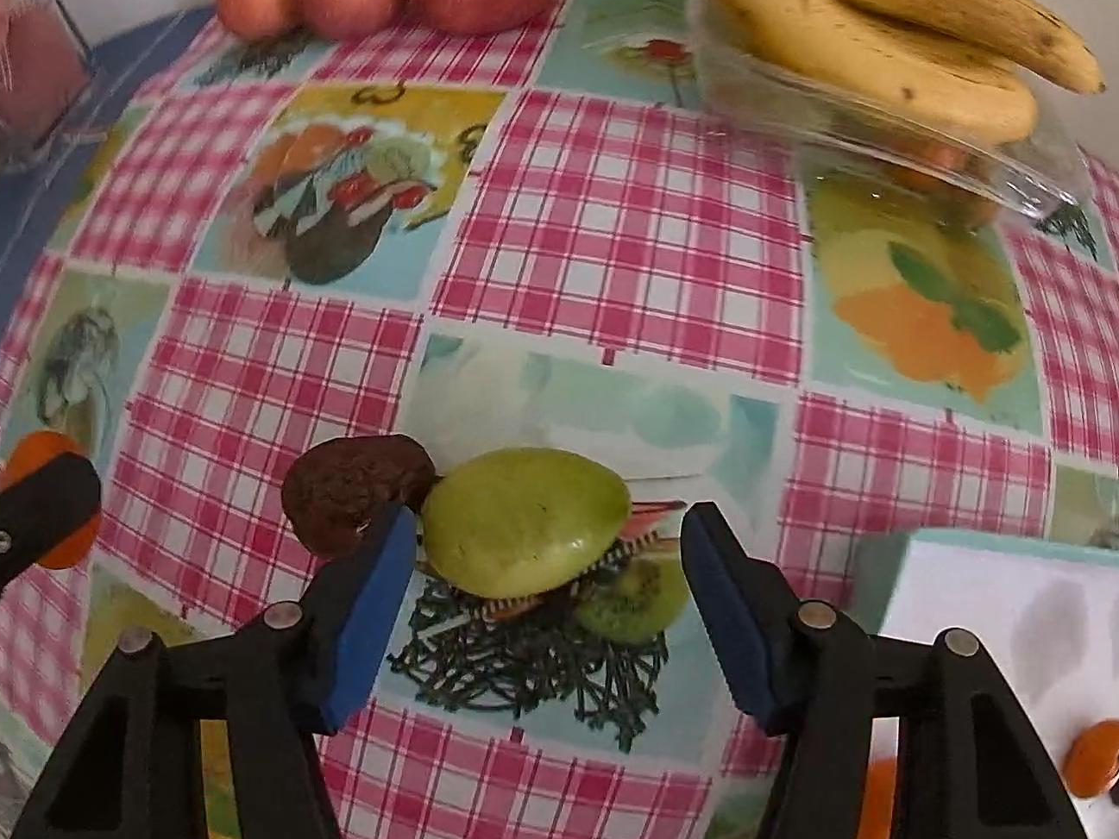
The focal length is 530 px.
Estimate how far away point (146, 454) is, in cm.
15.5
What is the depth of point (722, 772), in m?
0.11
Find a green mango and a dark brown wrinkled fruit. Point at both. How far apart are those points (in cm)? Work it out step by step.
Green mango: pixel (514, 521), depth ~ 11.1 cm
Dark brown wrinkled fruit: pixel (337, 485), depth ~ 12.4 cm
Offset in the image plane ~ 4.5 cm
Depth offset = 12.4 - 11.1 = 1.3 cm
Straight-line distance = sqrt(offset in the image plane**2 + depth offset**2) = sqrt(4.5**2 + 1.3**2) = 4.7 cm
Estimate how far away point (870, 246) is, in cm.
16.1
